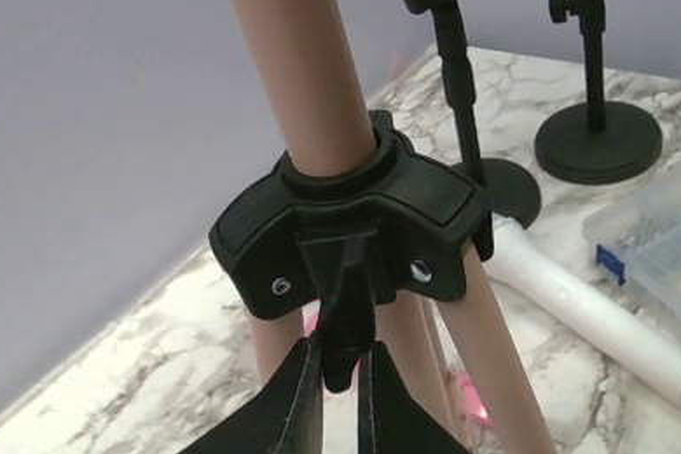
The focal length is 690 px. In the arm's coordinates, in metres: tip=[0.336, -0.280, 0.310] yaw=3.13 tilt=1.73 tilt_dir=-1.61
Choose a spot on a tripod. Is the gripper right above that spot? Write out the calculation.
Tripod: at (346, 171)
Going straight down, the gripper lands at: (343, 355)
Gap right in the image ≈ 0.007 m
Gap up in the image ≈ 0.027 m
Image right, in the arm's axes = (cos(yaw), sin(yaw)) = (cos(3.13), sin(3.13)) = (-1.000, 0.012)
Image up, in the arm's axes = (-sin(yaw), cos(yaw)) = (-0.012, -1.000)
Move = gap right · image right + gap up · image up = 0.007 · (-1.000, 0.012) + 0.027 · (-0.012, -1.000) = (-0.007, -0.027) m
Goal = tip + move = (0.336, -0.280) + (-0.007, -0.027) = (0.329, -0.307) m
Distance to move = √((-0.007)² + (-0.027)²) = 0.028 m
Lined up (within 0.02 m)? 0.028 ≥ 0.02, so no
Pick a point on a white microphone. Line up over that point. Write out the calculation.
White microphone: at (517, 264)
Going straight down, the gripper lands at: (343, 355)
Gap right in the image ≈ 0.066 m
Gap up in the image ≈ 0.289 m
Image right, in the arm's axes = (cos(yaw), sin(yaw)) = (cos(3.13), sin(3.13)) = (-1.000, 0.012)
Image up, in the arm's axes = (-sin(yaw), cos(yaw)) = (-0.012, -1.000)
Move = gap right · image right + gap up · image up = 0.066 · (-1.000, 0.012) + 0.289 · (-0.012, -1.000) = (-0.069, -0.288) m
Goal = tip + move = (0.336, -0.280) + (-0.069, -0.288) = (0.267, -0.568) m
Distance to move = √((-0.069)² + (-0.288)²) = 0.296 m
Lined up before moving (within 0.02 m)? 0.296 ≥ 0.02, so no
